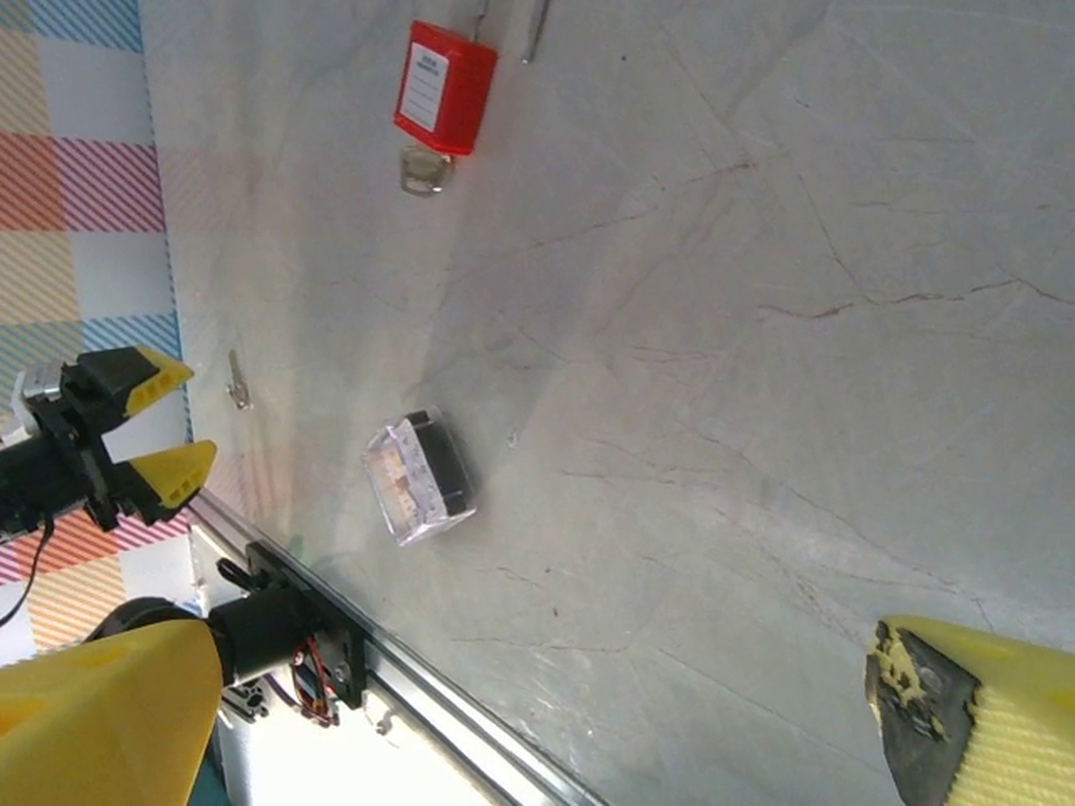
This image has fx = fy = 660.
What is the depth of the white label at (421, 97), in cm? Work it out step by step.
Physical span ~ 3.0 cm
Edges: (416, 123), (431, 51)
Apparent span = sqrt((431 - 416)**2 + (123 - 51)**2) = 74 px
Distance from the camera = focal length * physical span / apparent span = 660 * 3.0 / 74 = 26.8 cm
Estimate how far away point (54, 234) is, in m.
0.636
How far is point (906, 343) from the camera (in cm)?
18.2
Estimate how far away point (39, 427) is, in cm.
43.4
